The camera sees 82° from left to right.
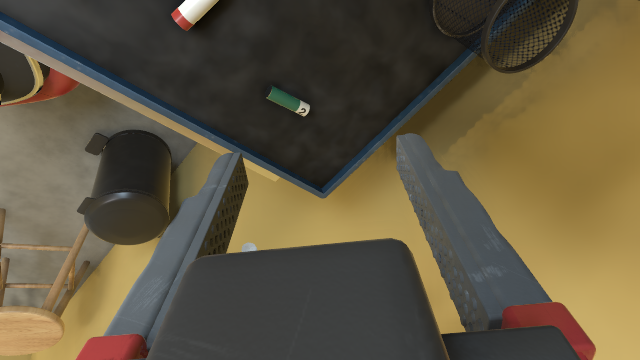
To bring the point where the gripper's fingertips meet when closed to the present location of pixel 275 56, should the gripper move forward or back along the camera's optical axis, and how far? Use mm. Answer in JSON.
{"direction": "forward", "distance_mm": 193}

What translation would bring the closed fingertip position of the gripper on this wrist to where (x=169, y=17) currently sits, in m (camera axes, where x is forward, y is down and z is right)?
(0.146, -0.130, -0.129)

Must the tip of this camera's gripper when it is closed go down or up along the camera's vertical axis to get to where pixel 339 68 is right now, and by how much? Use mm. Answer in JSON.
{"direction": "up", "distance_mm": 108}

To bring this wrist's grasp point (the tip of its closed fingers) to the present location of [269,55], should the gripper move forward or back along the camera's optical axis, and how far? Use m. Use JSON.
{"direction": "forward", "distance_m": 0.191}

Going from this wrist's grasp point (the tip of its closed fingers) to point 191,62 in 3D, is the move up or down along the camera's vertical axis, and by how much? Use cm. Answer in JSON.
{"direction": "up", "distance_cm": 10.1}

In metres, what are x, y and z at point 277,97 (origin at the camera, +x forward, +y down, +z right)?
(0.376, -0.084, -0.043)

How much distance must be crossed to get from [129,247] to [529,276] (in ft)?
5.747

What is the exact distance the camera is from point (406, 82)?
422 mm

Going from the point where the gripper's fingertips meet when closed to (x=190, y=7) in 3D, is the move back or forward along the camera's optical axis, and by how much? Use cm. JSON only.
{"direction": "forward", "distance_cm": 13.1}

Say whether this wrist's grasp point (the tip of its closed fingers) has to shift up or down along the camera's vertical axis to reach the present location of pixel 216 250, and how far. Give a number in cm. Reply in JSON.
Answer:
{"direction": "down", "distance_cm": 3.2}

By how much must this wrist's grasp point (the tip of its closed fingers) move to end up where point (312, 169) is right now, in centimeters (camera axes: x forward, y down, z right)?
(30.3, -0.4, -1.0)

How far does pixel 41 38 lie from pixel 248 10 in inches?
6.60

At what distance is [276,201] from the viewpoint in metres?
0.927

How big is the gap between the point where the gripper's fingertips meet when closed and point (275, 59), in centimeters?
22.8

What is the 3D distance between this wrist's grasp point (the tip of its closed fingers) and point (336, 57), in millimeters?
242

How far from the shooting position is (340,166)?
0.481 metres

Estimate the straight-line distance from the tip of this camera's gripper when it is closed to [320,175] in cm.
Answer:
31.3

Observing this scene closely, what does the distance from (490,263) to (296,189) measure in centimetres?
80.5

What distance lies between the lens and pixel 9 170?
4.498 ft

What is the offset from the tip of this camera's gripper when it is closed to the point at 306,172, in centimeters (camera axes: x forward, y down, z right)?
(30.3, -0.1, -1.7)
